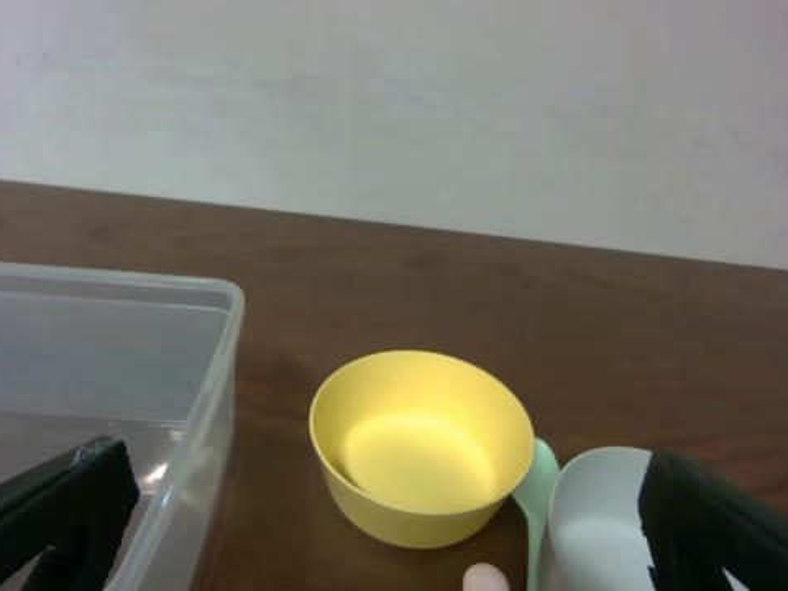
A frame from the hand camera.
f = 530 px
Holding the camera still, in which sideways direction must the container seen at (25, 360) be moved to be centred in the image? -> Right
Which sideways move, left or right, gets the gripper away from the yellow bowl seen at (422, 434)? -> Left
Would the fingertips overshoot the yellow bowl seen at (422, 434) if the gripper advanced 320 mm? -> Yes
